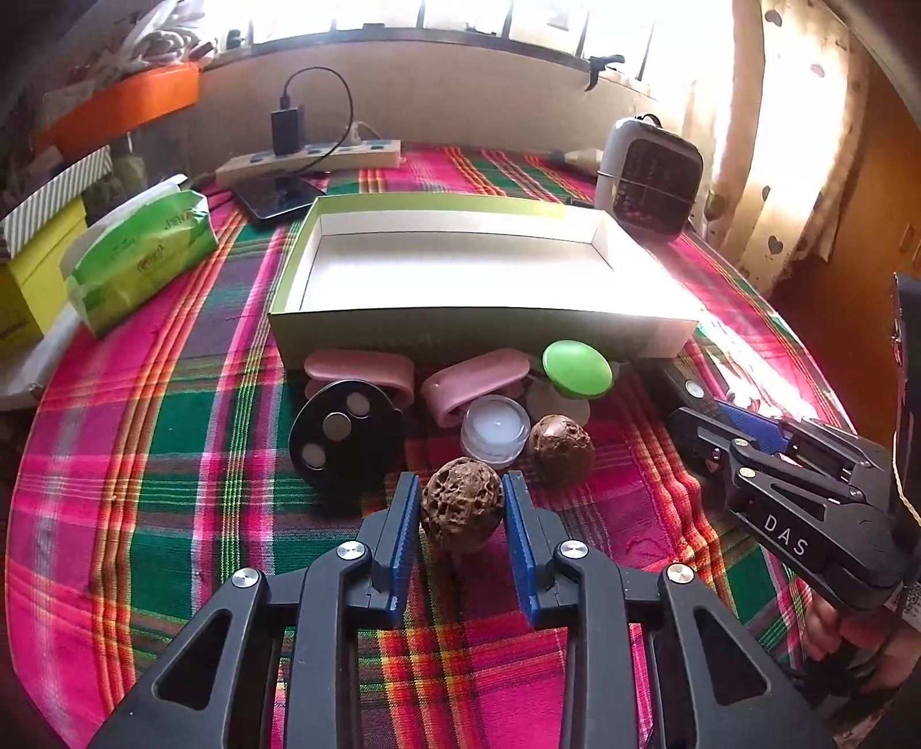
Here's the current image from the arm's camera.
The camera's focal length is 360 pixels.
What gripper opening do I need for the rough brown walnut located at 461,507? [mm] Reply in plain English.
The rough brown walnut located at 461,507 is approximately 26 mm in width.

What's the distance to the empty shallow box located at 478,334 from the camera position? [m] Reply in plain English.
In camera coordinates, the empty shallow box located at 478,334 has a depth of 0.155 m.

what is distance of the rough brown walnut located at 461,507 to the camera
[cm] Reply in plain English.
The distance between the lens and the rough brown walnut located at 461,507 is 9.8 cm.

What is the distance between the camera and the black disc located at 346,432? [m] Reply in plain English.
The depth of the black disc located at 346,432 is 0.115 m.

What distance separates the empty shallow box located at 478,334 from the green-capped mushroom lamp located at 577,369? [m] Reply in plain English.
distance from the empty shallow box located at 478,334 to the green-capped mushroom lamp located at 577,369 is roughly 0.046 m

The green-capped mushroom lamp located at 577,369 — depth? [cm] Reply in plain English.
The camera is separated from the green-capped mushroom lamp located at 577,369 by 14.0 cm.

